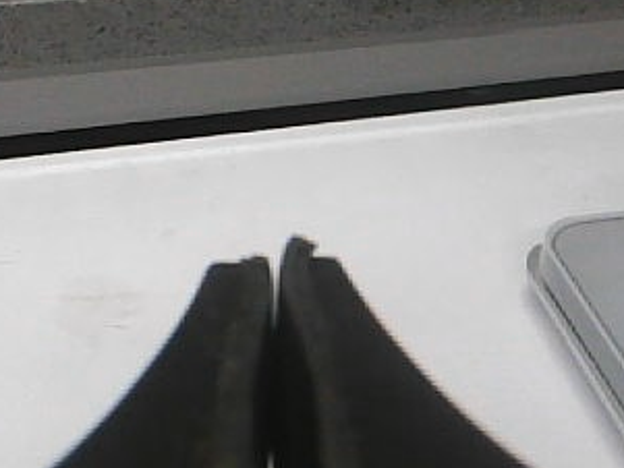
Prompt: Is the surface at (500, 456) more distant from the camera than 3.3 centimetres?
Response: Yes

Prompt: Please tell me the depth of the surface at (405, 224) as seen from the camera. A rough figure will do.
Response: 52 centimetres

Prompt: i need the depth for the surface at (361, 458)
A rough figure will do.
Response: 8 centimetres

